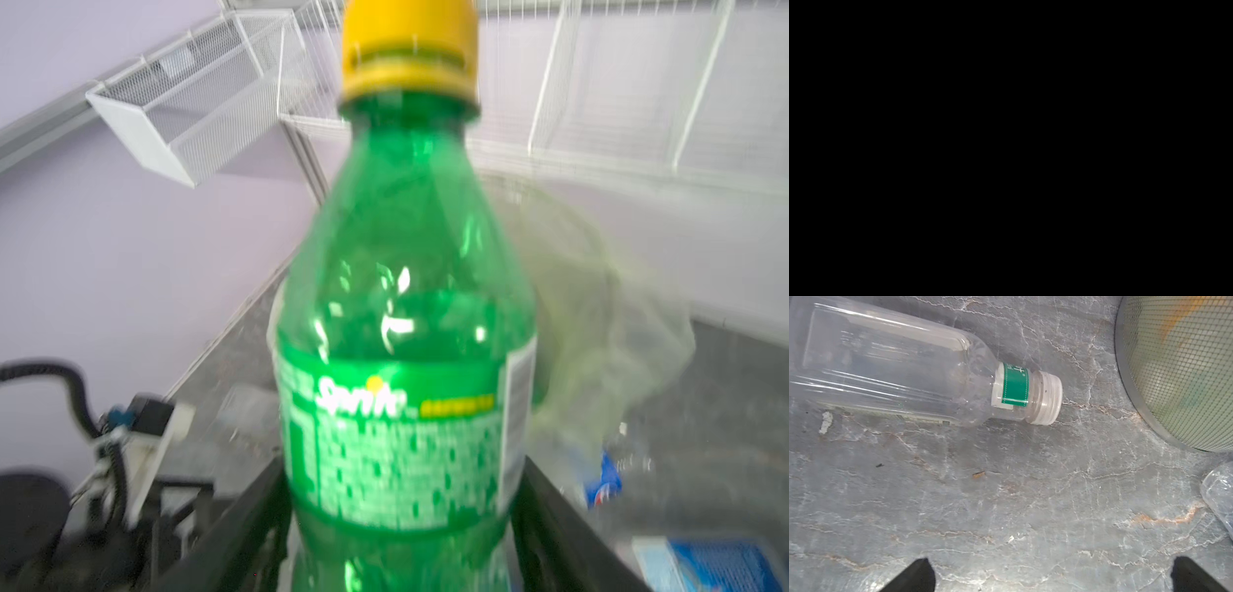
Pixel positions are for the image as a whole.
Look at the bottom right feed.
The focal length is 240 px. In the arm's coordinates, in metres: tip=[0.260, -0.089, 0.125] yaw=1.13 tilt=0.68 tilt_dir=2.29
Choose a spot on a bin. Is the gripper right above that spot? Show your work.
Bin: at (1219, 355)
Going straight down, the gripper lands at: (1001, 522)
Gap right in the picture: about 0.127 m
Gap up in the picture: about 0.110 m
Picture right, in the arm's axes = (cos(yaw), sin(yaw)) = (cos(1.13), sin(1.13)) = (0.427, 0.904)
Picture up, in the arm's axes = (-sin(yaw), cos(yaw)) = (-0.904, 0.427)
Move = gap right * picture right + gap up * picture up = 0.127 * (0.427, 0.904) + 0.110 * (-0.904, 0.427) = (-0.045, 0.162) m
Goal = tip + move = (0.260, -0.089) + (-0.045, 0.162) = (0.215, 0.073) m
Length of the move = sqrt((-0.045)^2 + 0.162^2) = 0.168 m
Lined up (within 0.02 m)? 0.168 >= 0.02, so no
